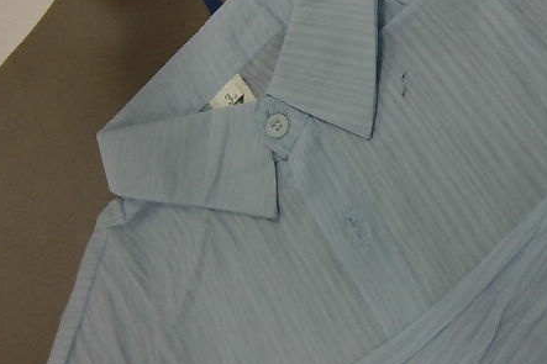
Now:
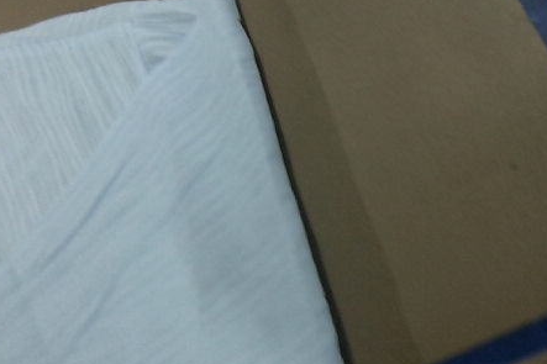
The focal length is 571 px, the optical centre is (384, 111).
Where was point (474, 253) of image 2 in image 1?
out of view
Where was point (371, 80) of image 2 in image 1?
out of view
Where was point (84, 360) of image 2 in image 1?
out of view
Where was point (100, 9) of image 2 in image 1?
out of view
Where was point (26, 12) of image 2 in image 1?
out of view
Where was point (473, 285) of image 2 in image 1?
out of view
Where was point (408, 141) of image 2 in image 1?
out of view
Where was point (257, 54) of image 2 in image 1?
out of view
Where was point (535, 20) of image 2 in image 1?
out of view
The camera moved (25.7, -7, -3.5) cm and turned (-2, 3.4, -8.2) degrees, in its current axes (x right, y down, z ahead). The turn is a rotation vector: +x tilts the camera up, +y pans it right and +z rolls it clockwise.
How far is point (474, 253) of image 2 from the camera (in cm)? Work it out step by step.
Same point in image 1: out of view, so can't triangulate
Depth ~ 19.2 cm
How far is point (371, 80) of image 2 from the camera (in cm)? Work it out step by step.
Same point in image 1: out of view, so can't triangulate
Depth ~ 21.6 cm
